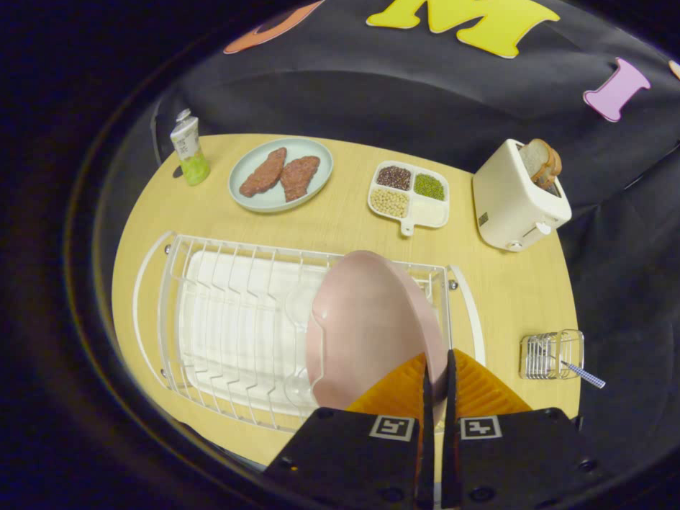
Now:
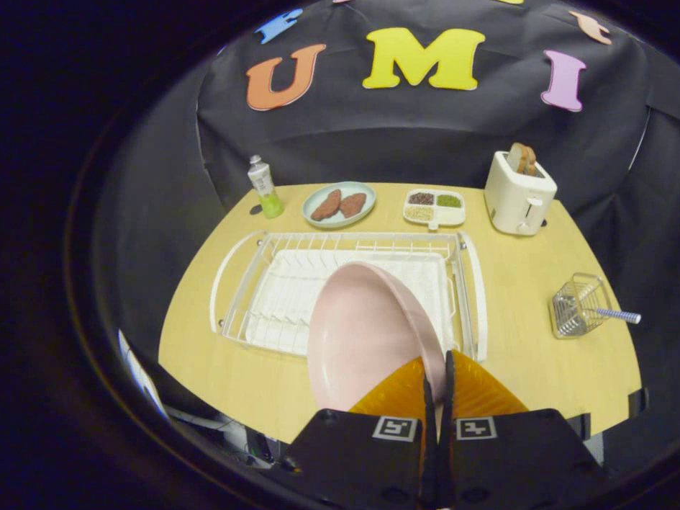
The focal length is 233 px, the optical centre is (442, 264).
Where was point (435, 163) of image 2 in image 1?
[420, 129]
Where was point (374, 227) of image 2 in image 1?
[325, 219]
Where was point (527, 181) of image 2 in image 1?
[545, 200]
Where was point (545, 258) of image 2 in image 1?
[525, 283]
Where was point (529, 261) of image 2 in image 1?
[509, 287]
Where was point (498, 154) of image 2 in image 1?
[511, 144]
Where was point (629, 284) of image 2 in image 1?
[583, 295]
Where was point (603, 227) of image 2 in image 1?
[574, 228]
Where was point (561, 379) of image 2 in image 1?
hidden
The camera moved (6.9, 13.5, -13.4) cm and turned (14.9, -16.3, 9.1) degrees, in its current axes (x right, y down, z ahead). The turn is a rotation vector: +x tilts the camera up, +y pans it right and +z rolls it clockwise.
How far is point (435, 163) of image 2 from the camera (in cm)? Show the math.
Same point in image 1: (420, 129)
Lens distortion: too large to triangulate
Estimated depth: about 71.2 cm
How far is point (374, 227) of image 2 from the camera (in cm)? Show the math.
Same point in image 1: (325, 219)
Lens distortion: too large to triangulate
Estimated depth: about 53.9 cm
